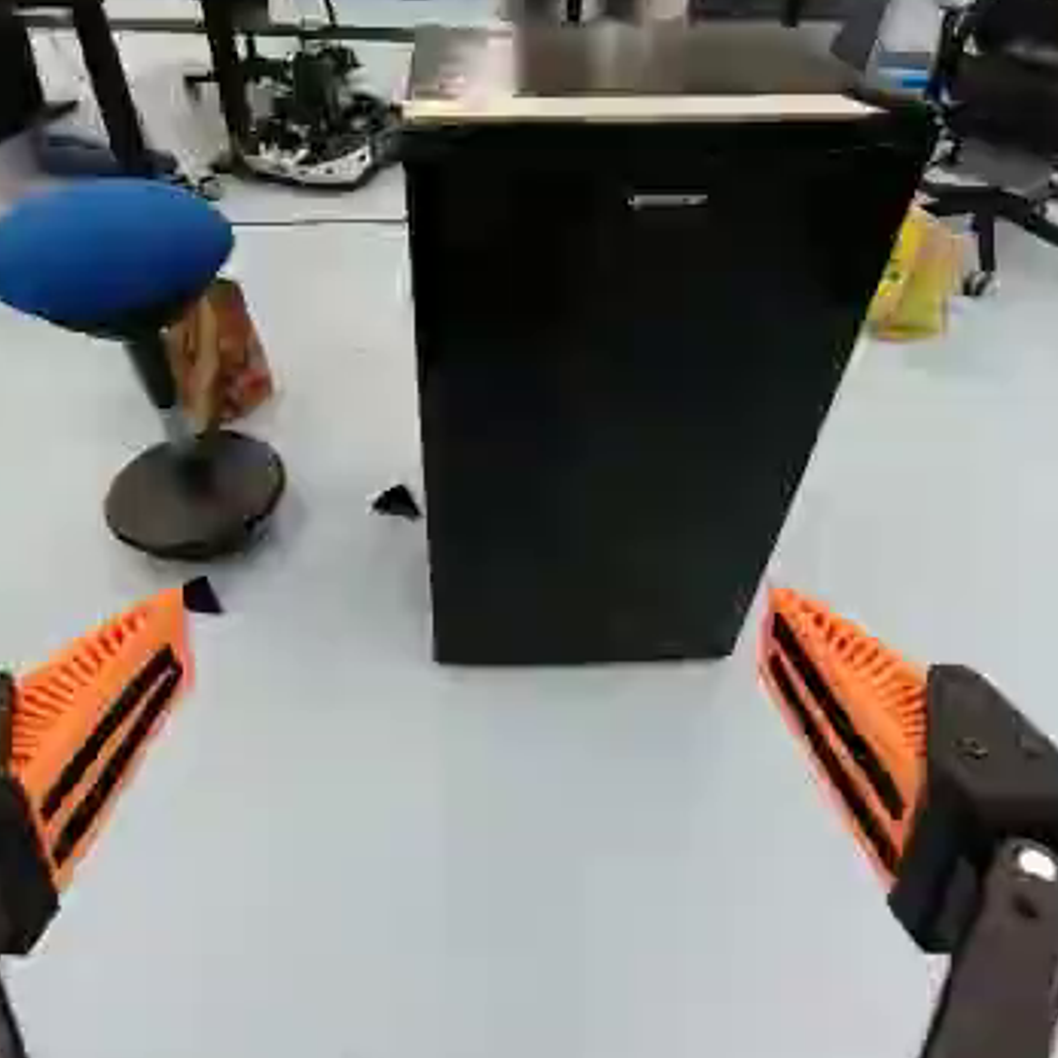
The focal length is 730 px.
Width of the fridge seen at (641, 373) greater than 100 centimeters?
No.
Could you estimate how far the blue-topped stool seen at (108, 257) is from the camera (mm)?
Somewhere near 924 millimeters.
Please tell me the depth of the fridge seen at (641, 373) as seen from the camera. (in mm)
770 millimeters.
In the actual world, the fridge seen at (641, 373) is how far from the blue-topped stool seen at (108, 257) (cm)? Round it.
~68 centimeters
